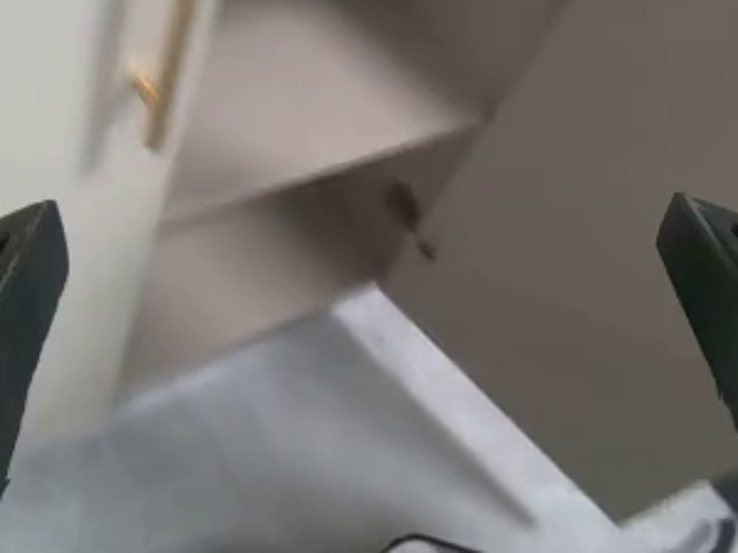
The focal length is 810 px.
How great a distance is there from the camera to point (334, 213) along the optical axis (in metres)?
1.018

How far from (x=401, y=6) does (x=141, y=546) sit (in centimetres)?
62.9

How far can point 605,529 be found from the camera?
1.091 meters

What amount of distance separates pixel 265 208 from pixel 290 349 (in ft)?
0.586

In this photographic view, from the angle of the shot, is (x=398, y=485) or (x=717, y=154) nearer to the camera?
(x=717, y=154)

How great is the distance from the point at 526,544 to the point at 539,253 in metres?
0.416

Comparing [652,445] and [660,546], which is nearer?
[652,445]

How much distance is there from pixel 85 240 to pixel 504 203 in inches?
17.32

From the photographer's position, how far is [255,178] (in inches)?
24.71

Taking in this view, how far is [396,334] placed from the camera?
1080 millimetres

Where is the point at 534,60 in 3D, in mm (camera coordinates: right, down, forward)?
(147, -194, 731)

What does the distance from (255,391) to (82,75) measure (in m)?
0.611

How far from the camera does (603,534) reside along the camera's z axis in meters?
1.087

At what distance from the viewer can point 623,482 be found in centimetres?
87.7

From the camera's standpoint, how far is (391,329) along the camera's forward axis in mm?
1080

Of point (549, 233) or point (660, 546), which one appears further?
point (660, 546)

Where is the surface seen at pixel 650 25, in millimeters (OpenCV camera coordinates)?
(222, -199, 650)

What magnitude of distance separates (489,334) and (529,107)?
0.270 meters

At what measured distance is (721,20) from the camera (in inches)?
24.14

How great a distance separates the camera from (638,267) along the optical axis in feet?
2.457

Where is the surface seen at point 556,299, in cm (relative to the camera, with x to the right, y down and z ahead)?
(18.7, 2.3, 82.5)
